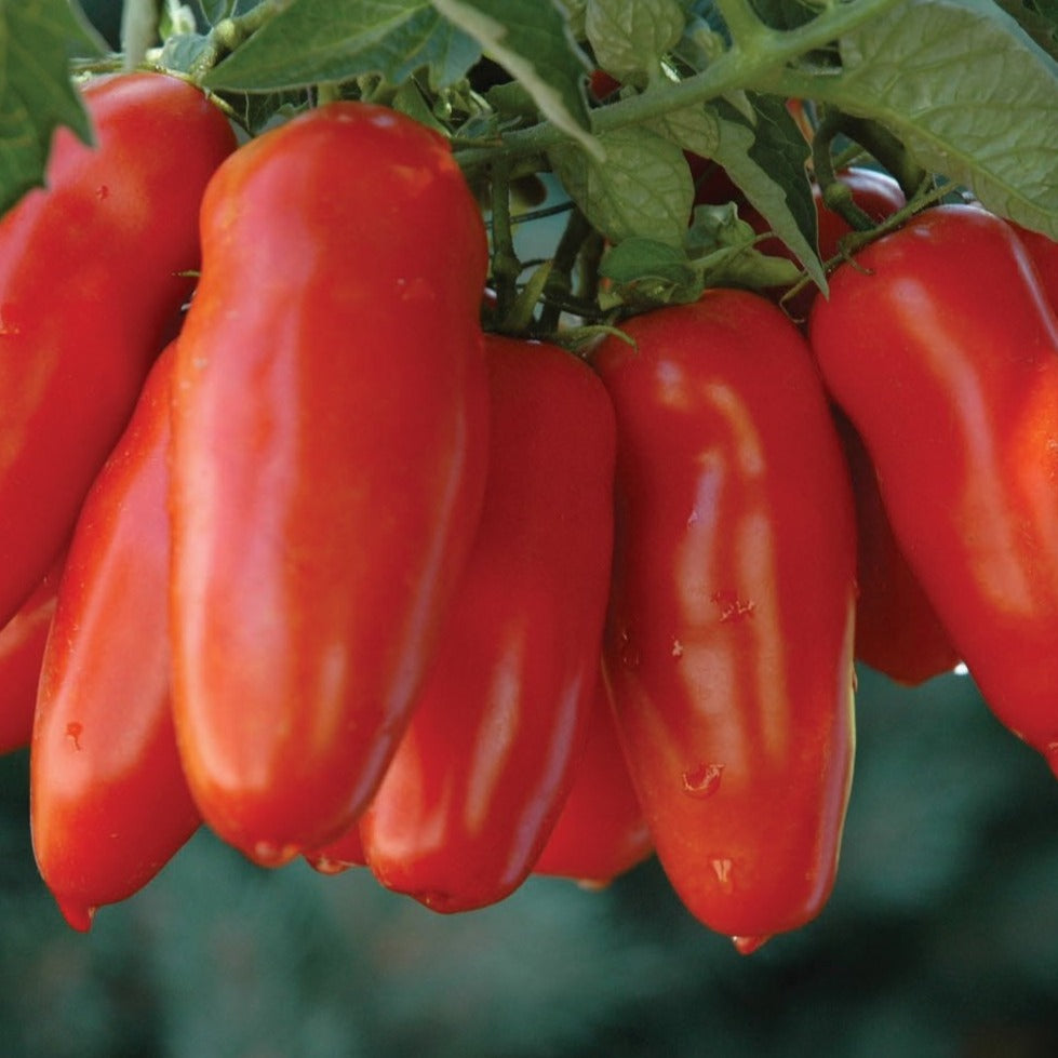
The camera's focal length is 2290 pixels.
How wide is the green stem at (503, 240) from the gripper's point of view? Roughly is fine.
about 4 mm
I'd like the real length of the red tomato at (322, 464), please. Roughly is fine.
about 108 mm
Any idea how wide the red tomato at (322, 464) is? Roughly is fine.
about 44 mm
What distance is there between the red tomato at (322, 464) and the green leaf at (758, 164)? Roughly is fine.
about 108 mm
